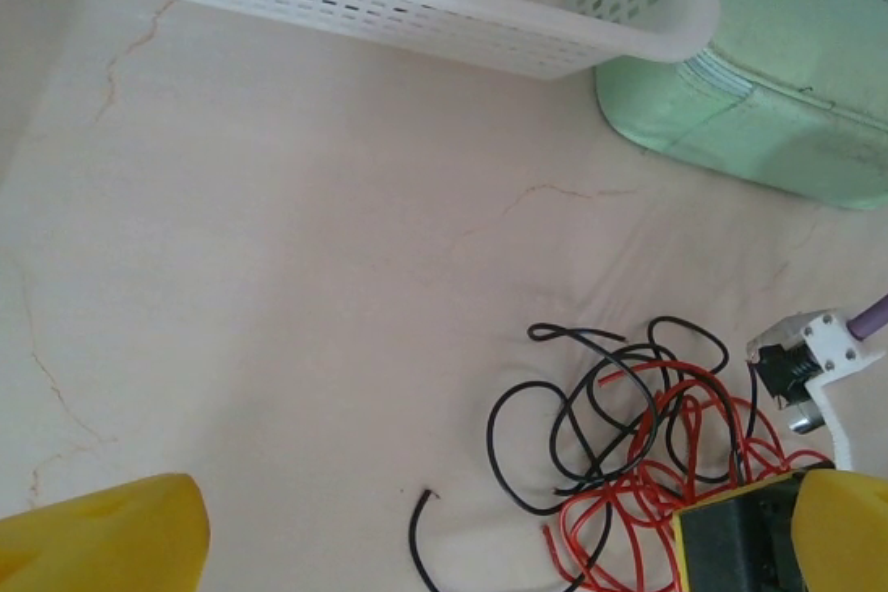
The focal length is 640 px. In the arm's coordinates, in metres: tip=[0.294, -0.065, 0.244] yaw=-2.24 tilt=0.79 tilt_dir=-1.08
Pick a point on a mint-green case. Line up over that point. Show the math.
Mint-green case: at (846, 83)
Spot straight below the gripper: (318, 460)
Gap right in the picture ≈ 0.261 m
Gap up in the picture ≈ 0.197 m
Picture right, in the arm's axes = (cos(yaw), sin(yaw)) = (cos(-2.24), sin(-2.24)) = (-0.620, -0.784)
Picture up, in the arm's axes = (-sin(yaw), cos(yaw)) = (0.784, -0.620)
Move = gap right × picture right + gap up × picture up = 0.261 × (-0.620, -0.784) + 0.197 × (0.784, -0.620) = (-0.007, -0.327) m
New position = tip + move = (0.294, -0.065) + (-0.007, -0.327) = (0.287, -0.392) m
Length of the move = √((-0.007)² + (-0.327)²) = 0.327 m
Lined up already (within 0.02 m)? 0.327 ≥ 0.02, so no
